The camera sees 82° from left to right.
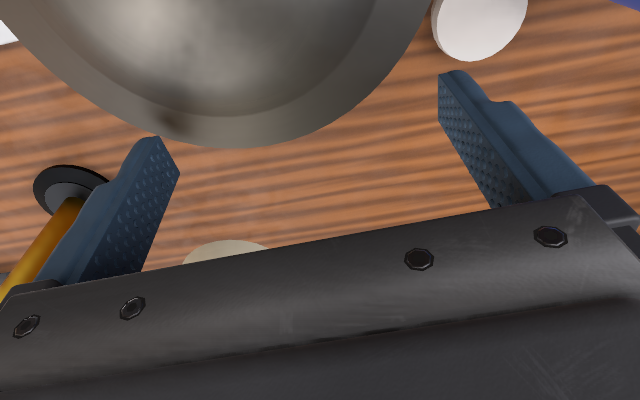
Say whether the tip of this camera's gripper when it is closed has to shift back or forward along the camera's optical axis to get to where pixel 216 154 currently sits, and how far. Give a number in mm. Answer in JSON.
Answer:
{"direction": "forward", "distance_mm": 279}

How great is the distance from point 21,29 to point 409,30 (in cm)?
13.9

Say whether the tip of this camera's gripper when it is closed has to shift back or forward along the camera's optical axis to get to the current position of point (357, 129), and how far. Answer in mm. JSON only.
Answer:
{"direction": "forward", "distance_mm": 266}

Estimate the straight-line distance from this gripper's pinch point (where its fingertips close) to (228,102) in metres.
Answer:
0.030

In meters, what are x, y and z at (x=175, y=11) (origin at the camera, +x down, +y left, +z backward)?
(-0.054, 0.041, -0.105)

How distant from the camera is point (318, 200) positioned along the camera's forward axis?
48.1cm

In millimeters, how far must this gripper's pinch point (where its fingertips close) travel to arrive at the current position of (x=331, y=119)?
19

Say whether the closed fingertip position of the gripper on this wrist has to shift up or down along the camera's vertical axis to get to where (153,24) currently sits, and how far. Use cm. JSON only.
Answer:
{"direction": "up", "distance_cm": 2.1}

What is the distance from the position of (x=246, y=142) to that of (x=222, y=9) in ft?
0.219

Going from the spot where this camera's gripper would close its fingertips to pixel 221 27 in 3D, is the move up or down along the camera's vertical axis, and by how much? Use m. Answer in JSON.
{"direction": "up", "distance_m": 0.021}

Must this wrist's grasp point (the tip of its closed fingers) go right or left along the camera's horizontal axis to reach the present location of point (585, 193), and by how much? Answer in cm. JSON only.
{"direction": "right", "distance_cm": 6.5}

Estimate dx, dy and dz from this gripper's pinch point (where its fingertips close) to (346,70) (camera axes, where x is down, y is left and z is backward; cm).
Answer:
(-1.9, -1.8, 1.1)

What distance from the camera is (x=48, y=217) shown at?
1.569 ft

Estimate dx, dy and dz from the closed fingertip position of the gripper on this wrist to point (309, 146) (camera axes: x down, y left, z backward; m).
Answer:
(-0.032, 0.004, -0.278)

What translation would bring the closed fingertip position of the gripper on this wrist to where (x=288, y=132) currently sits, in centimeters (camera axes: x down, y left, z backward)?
(0.0, 0.5, -1.2)

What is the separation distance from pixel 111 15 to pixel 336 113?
3.41 inches

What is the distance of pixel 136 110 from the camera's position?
0.487 ft

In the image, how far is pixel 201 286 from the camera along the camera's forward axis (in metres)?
0.066

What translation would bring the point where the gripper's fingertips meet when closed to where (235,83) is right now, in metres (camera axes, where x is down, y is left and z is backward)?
(-0.009, 0.019, 0.028)

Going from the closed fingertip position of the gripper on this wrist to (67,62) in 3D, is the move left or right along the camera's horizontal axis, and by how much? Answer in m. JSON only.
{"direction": "left", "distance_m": 0.084}
